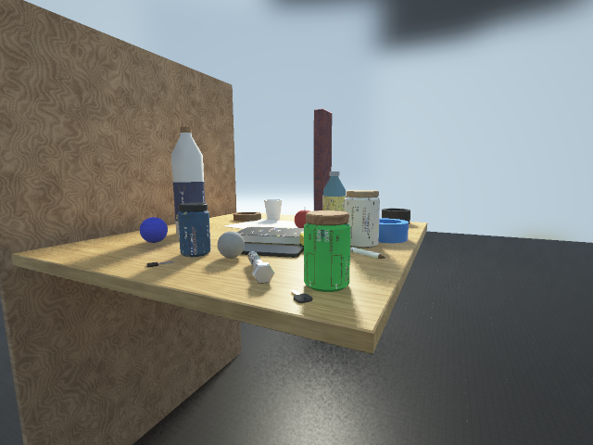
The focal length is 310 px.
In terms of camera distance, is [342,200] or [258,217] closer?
[342,200]

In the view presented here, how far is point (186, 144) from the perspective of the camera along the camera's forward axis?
0.881 m

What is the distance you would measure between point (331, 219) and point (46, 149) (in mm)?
784

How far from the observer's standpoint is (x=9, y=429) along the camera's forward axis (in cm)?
112.8

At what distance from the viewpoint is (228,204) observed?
1.445 metres

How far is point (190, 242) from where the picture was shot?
0.655m

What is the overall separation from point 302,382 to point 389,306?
1.114 m

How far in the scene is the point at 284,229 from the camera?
0.872 metres

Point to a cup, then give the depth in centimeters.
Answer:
[272, 209], 118.8 centimeters

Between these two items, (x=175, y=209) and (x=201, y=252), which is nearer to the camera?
(x=201, y=252)

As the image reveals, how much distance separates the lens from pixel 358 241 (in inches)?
28.68

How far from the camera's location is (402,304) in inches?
86.34

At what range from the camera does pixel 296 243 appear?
77.3cm

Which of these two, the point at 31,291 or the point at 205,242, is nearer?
the point at 205,242

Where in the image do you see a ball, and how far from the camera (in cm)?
(153, 230), 77.7 cm

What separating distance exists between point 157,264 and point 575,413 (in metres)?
1.603

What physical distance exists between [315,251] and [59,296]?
780mm

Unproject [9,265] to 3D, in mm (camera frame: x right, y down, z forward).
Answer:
(-678, 102, 733)

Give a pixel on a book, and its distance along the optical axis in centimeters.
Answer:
[271,235], 79.2 centimeters

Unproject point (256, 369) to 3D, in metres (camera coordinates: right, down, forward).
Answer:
(-0.191, 0.696, 1.470)
